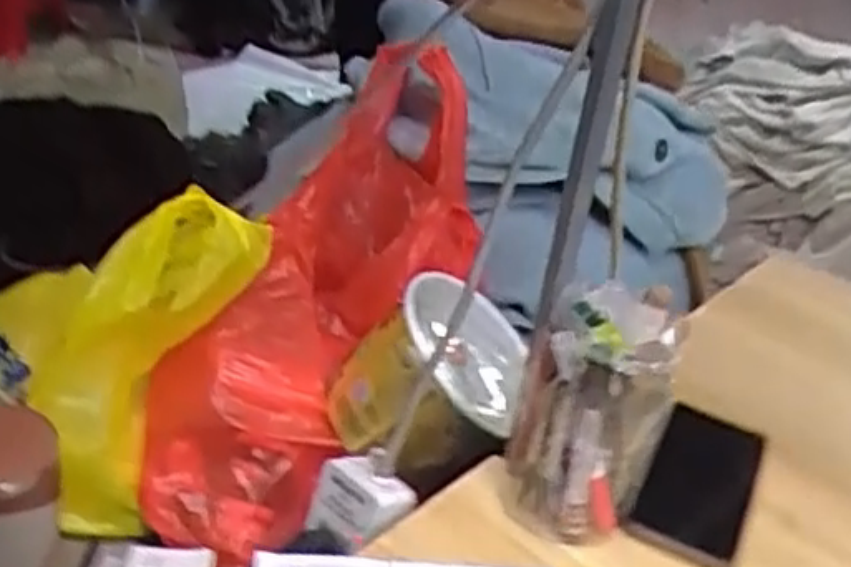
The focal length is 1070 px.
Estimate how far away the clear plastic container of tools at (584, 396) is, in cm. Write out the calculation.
Opposite edges: (654, 286), (565, 541)
Physical span ≈ 17.4 cm
Span in the image = √((654 - 565)² + (541 - 286)²) = 270 px
Depth = focal length × physical span / span in the image = 1070 × 17.4 / 270 = 69.0 cm
